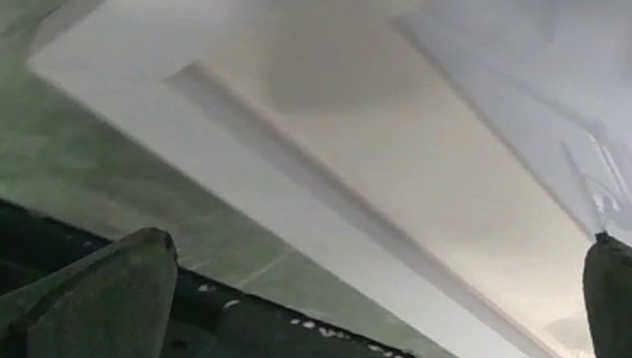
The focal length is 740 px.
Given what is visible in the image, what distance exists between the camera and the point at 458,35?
0.17m

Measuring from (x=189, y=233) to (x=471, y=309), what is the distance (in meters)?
0.10

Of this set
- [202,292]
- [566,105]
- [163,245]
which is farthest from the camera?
[202,292]

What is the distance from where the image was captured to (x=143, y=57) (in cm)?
16.9

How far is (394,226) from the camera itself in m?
0.23

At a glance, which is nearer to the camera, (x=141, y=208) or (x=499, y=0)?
(x=499, y=0)

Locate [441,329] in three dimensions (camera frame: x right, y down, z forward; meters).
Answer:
(0.044, 0.052, 0.256)

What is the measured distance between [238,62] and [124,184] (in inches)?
2.40

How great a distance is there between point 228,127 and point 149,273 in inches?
2.29

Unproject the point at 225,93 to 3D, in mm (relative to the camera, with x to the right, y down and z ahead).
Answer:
(-21, -21, 185)

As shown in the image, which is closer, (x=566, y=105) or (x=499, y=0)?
(x=499, y=0)

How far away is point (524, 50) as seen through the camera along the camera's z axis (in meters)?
0.17

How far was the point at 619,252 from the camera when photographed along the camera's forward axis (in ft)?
0.40

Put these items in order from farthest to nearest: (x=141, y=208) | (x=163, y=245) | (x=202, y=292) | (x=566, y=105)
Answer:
(x=202, y=292) → (x=141, y=208) → (x=566, y=105) → (x=163, y=245)

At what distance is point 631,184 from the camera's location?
206 mm

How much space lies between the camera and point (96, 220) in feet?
0.77

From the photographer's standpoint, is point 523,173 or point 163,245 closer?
point 163,245

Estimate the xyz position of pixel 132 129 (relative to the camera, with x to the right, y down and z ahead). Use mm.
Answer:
(-43, -12, 183)

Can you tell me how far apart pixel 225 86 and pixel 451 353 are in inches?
6.40

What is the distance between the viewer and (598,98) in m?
0.18

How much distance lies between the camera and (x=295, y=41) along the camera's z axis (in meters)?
0.17

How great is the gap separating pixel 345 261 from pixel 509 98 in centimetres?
7.3

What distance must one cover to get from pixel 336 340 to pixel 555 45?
15.9cm
